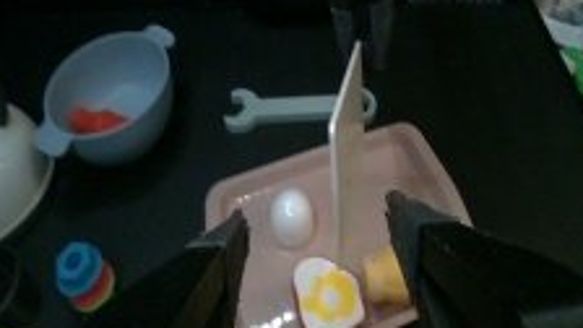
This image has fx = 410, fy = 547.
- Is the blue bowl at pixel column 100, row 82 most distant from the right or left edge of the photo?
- Right.
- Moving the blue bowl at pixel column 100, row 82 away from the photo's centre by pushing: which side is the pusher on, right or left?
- Right.
